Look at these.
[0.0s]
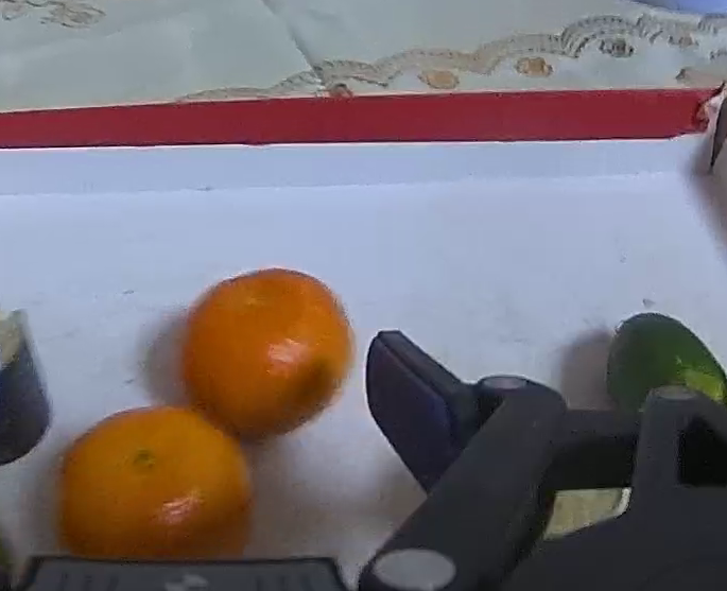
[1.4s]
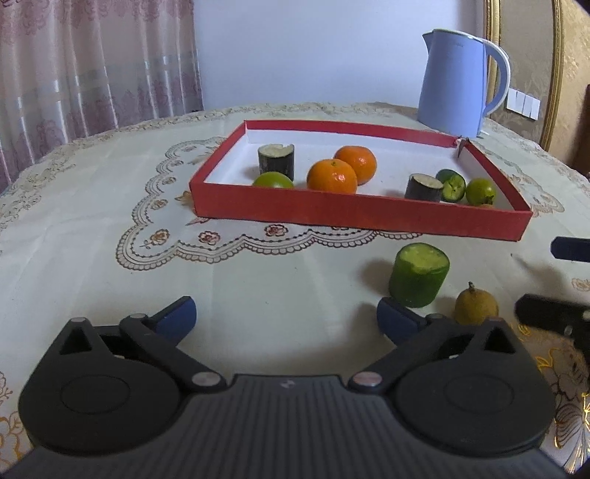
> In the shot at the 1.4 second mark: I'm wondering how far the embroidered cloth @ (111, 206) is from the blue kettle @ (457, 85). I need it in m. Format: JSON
{"estimate_m": 0.613}
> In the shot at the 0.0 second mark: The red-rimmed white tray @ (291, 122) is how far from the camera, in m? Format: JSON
{"estimate_m": 0.271}
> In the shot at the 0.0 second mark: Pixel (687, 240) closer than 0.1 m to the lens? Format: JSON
{"estimate": false}
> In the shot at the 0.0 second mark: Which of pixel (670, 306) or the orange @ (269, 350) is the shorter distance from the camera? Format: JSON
{"estimate": "orange @ (269, 350)"}
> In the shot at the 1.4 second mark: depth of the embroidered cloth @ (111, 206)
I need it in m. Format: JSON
{"estimate_m": 0.248}
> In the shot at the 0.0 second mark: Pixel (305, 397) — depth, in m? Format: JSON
{"estimate_m": 0.193}
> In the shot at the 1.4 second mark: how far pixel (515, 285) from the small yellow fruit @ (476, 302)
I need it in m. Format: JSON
{"estimate_m": 0.078}
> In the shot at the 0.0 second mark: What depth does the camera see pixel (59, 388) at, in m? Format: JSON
{"estimate_m": 0.214}
